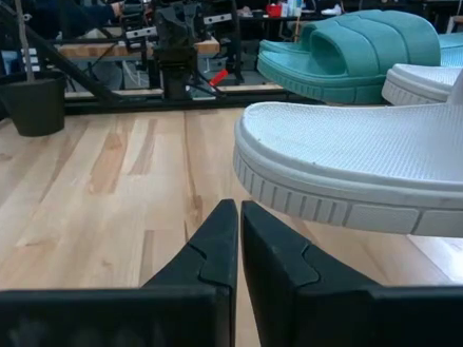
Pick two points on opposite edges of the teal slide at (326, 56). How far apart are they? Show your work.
Physical size ~ 15.5 cm
Endpoints: (259, 56), (442, 56)
Size in pixels = 442 - 259 = 183 px
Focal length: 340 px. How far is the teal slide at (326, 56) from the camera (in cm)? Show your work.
Depth = focal length * physical size / size in pixels = 340 * 15.5 / 183 = 28.8 cm
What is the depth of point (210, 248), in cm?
7.3
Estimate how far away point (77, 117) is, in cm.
72.0
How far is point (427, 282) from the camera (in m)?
0.300
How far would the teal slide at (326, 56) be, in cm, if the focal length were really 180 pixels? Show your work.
Depth = focal length * physical size / size in pixels = 180 * 15.5 / 183 = 15.2 cm
